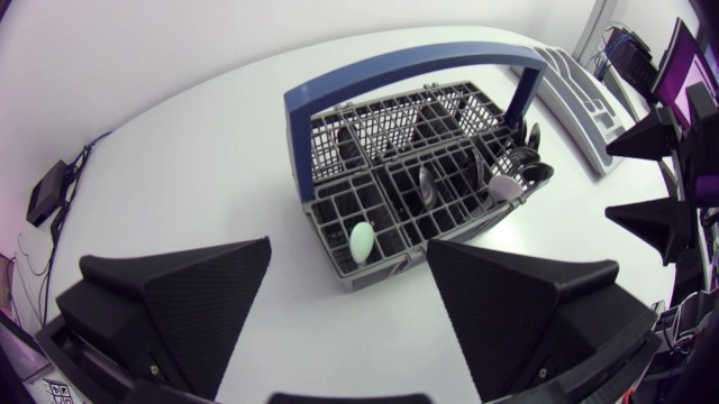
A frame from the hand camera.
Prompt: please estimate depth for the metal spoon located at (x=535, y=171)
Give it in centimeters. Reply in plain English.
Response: From the viewpoint of this photo, the metal spoon located at (x=535, y=171) is 18.0 cm away.

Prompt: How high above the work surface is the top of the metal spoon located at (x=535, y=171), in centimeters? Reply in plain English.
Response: The top of the metal spoon located at (x=535, y=171) is 14.1 cm above the work surface.

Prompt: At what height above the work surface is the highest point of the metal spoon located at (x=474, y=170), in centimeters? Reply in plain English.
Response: The top of the metal spoon located at (x=474, y=170) is 13.6 cm above the work surface.

